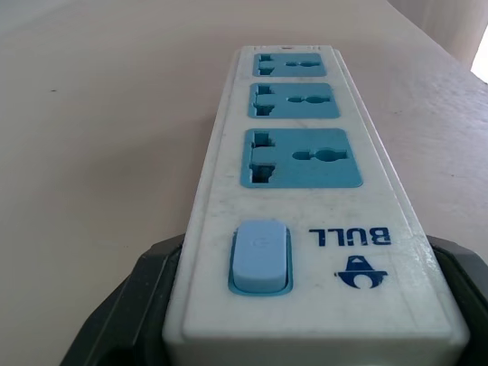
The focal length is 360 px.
Operator: Quick check: width of the small blue switch in metres? No need to be exact. Leave out the unit.
Robot: 0.01
Operator: what depth is the power strip at
Answer in metres. No need to be exact. Leave out the unit.
Robot: 0.07
Operator: the depth at the small blue switch in metres? No need to be exact. Leave out the unit.
Robot: 0.07
